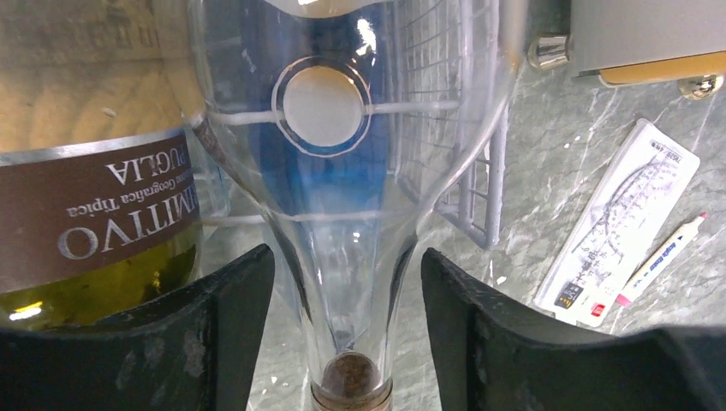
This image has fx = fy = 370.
**Quick one: the brown label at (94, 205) relative to the gripper fingertips, in millimetres, axes x right, y down, z forward?**
(-56, -18, -65)

**Find x, y, z, in millimetres, such that the wine bottle is at the fingertip point plus (x, y, z) along the camera axes x right, y down, z forward.**
(-55, -12, -63)

